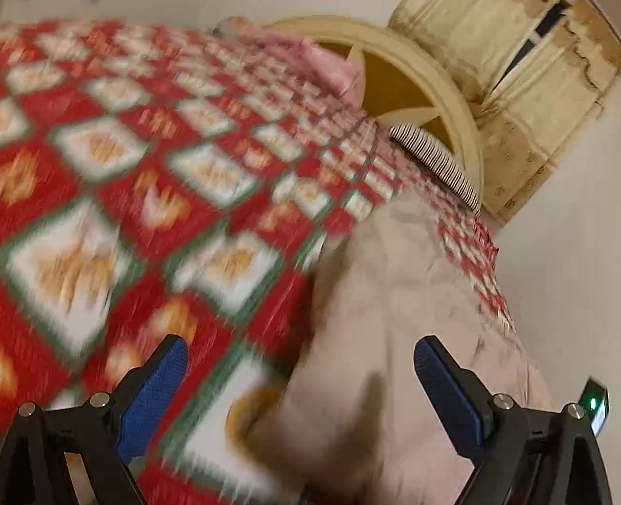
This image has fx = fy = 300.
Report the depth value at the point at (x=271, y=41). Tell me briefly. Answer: 45.4 inches from the camera.
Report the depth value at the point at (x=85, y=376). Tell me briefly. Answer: 4.0 inches from the camera.
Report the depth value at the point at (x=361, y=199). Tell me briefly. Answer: 19.2 inches from the camera.
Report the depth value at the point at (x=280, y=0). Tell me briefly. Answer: 54.0 inches from the camera.
